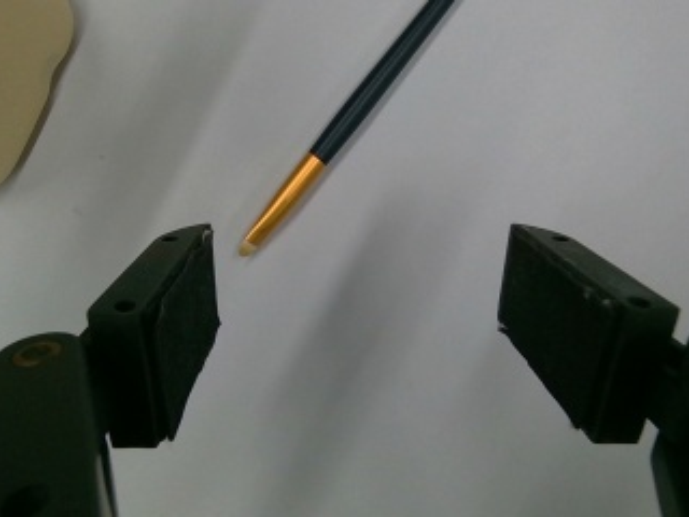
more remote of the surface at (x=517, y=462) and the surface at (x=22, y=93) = the surface at (x=517, y=462)
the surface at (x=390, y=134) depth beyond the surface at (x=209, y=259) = 0.06 metres
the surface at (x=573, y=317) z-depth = 0.08 metres
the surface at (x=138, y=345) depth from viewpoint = 0.07 metres
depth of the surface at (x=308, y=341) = 0.16 metres
